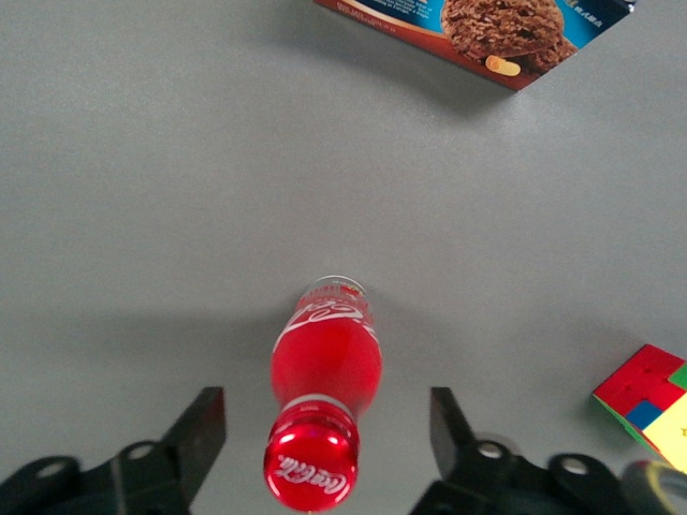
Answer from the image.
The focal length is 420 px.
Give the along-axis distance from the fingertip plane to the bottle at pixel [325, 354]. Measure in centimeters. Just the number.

1.9

